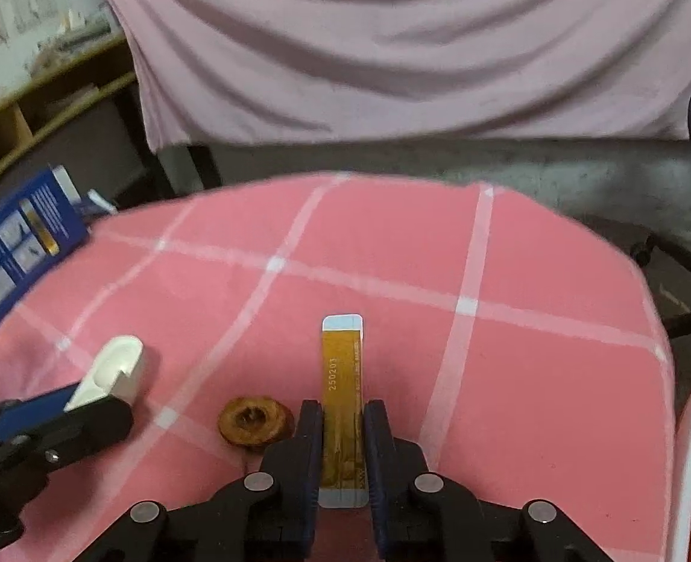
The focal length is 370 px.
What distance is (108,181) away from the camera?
3.820 feet

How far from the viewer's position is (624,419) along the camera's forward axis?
0.344 ft

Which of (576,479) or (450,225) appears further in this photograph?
(450,225)

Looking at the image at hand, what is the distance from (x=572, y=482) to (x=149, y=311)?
0.22m

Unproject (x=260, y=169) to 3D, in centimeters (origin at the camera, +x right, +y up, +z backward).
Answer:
(-28.5, 38.5, -120.5)

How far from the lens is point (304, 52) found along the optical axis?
78.9cm

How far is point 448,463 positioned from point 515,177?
994 millimetres

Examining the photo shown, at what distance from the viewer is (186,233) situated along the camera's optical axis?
24.6 centimetres

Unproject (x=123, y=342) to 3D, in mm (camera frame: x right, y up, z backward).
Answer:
(-100, -26, -144)

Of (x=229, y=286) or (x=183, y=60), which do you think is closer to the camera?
(x=229, y=286)

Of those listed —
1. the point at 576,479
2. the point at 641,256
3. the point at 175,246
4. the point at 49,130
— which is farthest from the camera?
the point at 641,256

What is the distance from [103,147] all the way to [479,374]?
146.1 cm

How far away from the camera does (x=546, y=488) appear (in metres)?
0.09

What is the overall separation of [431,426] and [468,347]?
0.04 metres

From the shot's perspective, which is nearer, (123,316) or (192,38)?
(123,316)

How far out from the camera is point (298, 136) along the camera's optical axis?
958 mm

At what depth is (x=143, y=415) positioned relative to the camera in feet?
0.45

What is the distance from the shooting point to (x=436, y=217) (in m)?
0.21

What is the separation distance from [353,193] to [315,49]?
745 mm

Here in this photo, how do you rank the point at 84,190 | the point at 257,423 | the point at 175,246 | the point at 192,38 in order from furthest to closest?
1. the point at 84,190
2. the point at 192,38
3. the point at 175,246
4. the point at 257,423

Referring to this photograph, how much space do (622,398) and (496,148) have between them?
927mm

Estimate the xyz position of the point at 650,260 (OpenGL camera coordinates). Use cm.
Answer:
(79.6, 7.7, -72.6)

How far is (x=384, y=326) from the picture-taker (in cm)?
15.9
